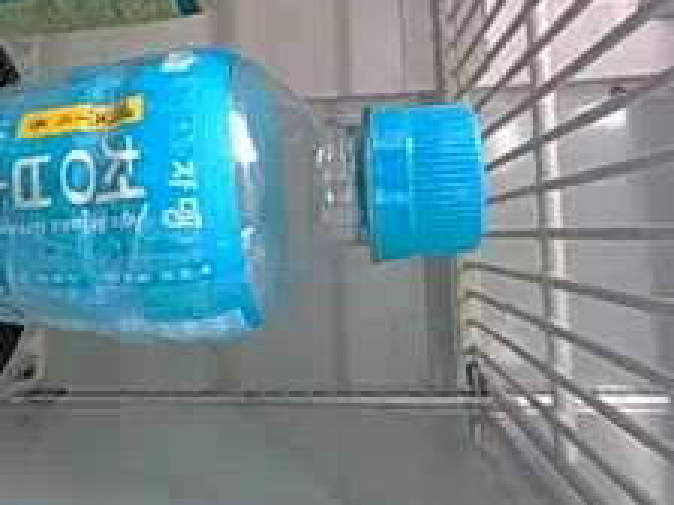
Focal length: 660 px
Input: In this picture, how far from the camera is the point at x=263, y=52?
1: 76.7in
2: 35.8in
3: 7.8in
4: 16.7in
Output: 4
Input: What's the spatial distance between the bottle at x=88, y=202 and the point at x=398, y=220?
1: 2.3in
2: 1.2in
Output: 1
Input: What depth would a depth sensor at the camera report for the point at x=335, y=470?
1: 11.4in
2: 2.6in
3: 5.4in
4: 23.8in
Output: 1
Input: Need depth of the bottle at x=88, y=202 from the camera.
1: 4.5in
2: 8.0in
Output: 1
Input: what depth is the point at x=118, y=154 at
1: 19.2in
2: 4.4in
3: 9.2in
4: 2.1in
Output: 2
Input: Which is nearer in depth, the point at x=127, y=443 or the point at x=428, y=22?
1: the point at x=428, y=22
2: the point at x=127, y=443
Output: 2
